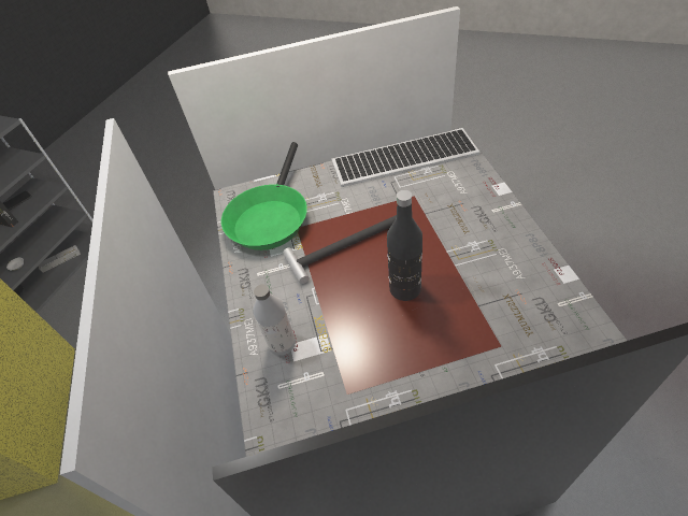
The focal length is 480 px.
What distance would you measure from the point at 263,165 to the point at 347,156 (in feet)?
0.967

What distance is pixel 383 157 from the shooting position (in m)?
1.460

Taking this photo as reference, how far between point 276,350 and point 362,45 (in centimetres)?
90.1

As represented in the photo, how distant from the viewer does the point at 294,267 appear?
47.21 inches

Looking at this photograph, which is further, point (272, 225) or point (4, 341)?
point (4, 341)

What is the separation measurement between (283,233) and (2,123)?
1.681m

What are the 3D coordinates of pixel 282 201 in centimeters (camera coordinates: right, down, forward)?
(-18.1, -16.5, 139.3)

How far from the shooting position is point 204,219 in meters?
2.765

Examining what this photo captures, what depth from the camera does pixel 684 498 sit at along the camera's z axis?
1609 mm

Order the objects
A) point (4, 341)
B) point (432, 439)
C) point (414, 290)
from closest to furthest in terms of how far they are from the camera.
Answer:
point (432, 439) < point (414, 290) < point (4, 341)

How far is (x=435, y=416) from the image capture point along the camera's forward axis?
2.497ft

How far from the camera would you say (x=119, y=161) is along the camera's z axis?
1.191 m

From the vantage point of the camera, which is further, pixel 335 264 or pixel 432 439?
pixel 335 264

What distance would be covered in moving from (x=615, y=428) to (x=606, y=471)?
0.738m

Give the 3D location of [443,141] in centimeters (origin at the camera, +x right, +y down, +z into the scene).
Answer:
(31.1, -36.4, 148.5)

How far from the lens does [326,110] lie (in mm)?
1492

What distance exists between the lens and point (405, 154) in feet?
4.785
